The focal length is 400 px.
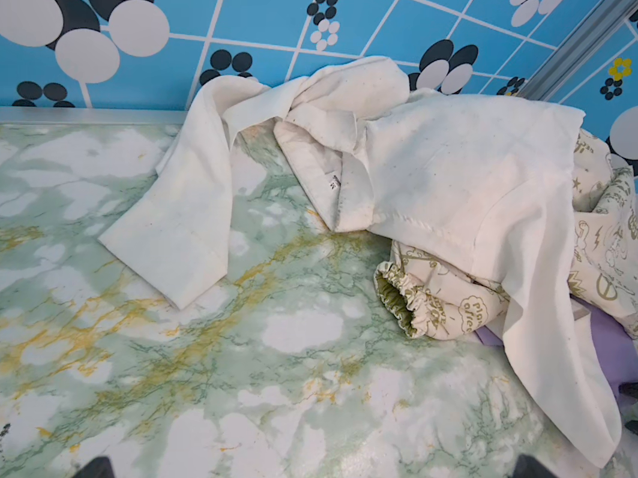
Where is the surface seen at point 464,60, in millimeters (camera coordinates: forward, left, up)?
(633, -223, 256)

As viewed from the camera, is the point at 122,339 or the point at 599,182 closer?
the point at 122,339

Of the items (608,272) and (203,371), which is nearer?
(203,371)

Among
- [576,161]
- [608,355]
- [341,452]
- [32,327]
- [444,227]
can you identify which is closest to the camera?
[32,327]

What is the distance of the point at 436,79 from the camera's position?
641mm

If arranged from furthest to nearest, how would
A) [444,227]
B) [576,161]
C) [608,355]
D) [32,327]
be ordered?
1. [576,161]
2. [608,355]
3. [444,227]
4. [32,327]

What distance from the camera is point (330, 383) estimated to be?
1.190ft

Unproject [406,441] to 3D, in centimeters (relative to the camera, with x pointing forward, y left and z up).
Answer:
(36.3, -7.9, -17.1)

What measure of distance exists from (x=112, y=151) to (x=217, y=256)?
14.9cm

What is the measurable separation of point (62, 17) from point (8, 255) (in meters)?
0.204

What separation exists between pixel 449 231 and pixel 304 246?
0.153m

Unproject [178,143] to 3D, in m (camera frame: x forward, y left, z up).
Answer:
(0.400, 0.140, 0.090)

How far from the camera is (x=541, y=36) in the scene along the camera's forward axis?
0.657m

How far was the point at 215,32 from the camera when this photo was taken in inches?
16.95

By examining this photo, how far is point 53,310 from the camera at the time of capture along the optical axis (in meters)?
0.301

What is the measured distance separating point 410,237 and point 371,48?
0.847 ft

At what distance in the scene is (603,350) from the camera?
1.583 feet

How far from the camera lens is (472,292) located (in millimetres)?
431

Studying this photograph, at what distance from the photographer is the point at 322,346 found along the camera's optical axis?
14.90 inches

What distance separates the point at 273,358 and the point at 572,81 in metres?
0.701

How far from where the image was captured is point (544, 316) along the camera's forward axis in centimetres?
43.1

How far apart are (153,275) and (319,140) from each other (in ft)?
0.832

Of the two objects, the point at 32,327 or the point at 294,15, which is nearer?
the point at 32,327
